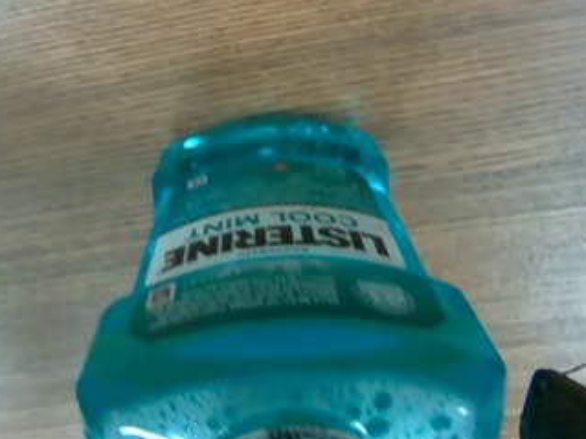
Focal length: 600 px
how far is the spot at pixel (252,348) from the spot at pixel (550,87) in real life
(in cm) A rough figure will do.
16
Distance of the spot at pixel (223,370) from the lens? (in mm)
114
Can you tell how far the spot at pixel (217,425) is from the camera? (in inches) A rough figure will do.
4
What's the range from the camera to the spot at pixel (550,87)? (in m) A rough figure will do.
0.21
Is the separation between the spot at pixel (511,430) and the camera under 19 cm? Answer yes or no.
no
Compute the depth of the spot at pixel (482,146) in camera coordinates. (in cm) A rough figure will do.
22
